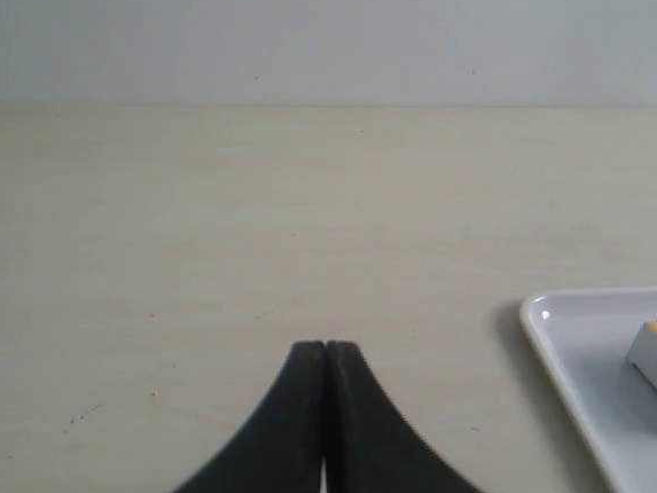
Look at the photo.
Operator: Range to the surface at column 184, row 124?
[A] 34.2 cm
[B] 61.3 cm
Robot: B
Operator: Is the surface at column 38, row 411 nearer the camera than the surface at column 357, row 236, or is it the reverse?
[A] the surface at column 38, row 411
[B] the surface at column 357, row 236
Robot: A
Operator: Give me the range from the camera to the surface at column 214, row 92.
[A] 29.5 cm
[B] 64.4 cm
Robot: B
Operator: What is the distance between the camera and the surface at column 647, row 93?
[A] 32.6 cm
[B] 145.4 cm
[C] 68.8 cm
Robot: C
